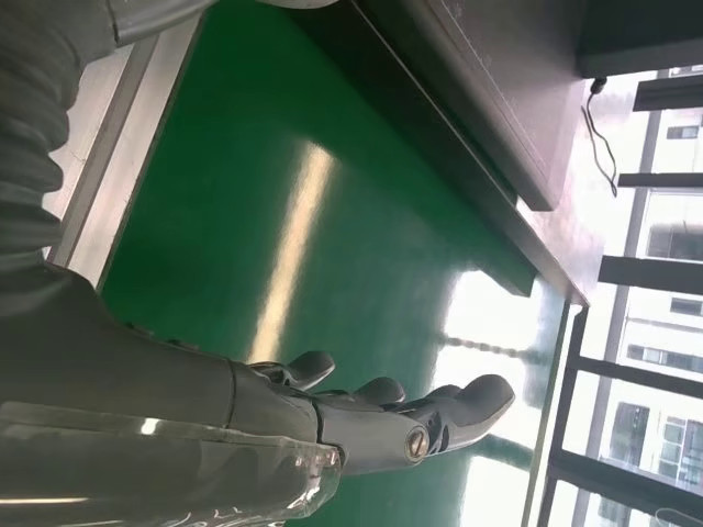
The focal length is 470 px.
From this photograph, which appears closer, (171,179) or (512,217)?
(171,179)

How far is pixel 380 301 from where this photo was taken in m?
0.409

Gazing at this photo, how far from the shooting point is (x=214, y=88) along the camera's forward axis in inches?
10.99

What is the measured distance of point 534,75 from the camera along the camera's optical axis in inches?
15.46

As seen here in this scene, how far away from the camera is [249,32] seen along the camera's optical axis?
11.47 inches

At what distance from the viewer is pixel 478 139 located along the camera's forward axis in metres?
0.379

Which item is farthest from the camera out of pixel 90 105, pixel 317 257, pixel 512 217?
pixel 512 217

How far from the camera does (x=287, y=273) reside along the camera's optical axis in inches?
13.03

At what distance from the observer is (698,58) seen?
43.7 centimetres

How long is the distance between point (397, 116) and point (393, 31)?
0.089 meters

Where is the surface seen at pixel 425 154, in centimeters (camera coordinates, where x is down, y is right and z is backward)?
(-9.8, 6.7, -42.2)

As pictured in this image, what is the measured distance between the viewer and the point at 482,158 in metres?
0.410

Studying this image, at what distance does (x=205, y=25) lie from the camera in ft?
0.892

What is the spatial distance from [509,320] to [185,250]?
45.5cm

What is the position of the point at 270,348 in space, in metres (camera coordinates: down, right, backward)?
(0.058, -0.054, -0.328)

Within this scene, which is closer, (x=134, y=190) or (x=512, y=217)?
(x=134, y=190)

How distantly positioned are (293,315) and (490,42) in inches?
9.43

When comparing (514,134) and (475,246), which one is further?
(475,246)

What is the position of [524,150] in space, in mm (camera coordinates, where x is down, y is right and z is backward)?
(-96, 148, -396)

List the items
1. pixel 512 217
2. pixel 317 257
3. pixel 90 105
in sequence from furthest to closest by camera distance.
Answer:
pixel 512 217
pixel 317 257
pixel 90 105

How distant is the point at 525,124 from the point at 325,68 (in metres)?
0.173

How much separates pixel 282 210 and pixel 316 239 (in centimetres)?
3.7

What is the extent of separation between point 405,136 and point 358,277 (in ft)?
0.417
